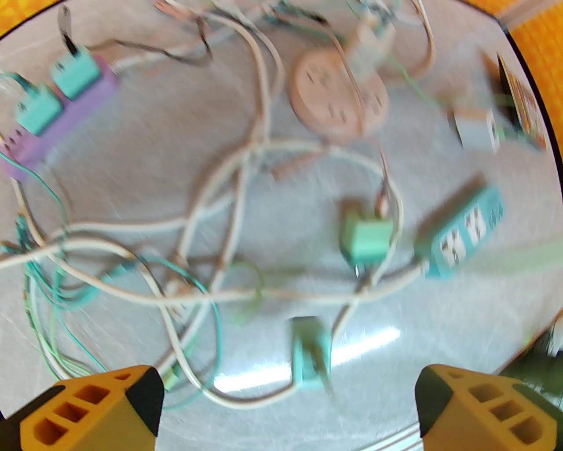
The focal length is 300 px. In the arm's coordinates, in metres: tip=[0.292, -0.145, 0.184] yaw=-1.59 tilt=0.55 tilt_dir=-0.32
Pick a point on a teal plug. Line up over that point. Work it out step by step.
Teal plug: at (75, 72)
Going straight down, the gripper lands at: (232, 296)
Offset right in the picture ≈ -0.155 m
Offset up in the picture ≈ 0.194 m
Picture right, in the arm's axes = (cos(yaw), sin(yaw)) = (cos(-1.59), sin(-1.59)) = (-0.019, -1.000)
Picture up, in the arm's axes = (-sin(yaw), cos(yaw)) = (1.000, -0.019)
Move = offset right × picture right + offset up × picture up = -0.155 × (-0.019, -1.000) + 0.194 × (1.000, -0.019) = (0.197, 0.151) m
Target = tip + move = (0.292, -0.145) + (0.197, 0.151) = (0.489, 0.006) m
Length of the move = √(0.197² + 0.151²) = 0.248 m
Lined up before moving (within 0.02 m)? 0.248 ≥ 0.02, so no
